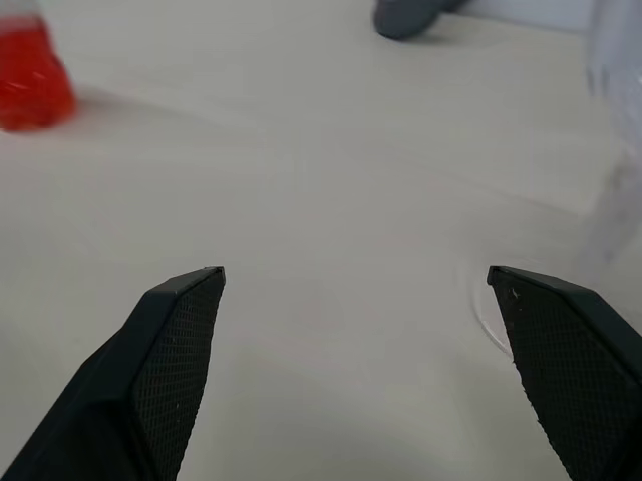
Question: What's the depth to pixel 532,321? No need to be exact.
Answer: 0.08 m

Question: Work out how far pixel 166,341 is from the camera's viewpoint. No need to be exact.
Answer: 0.07 m

Question: Is pixel 170,348 less than 0.03 m from the camera? True or false?
Answer: false

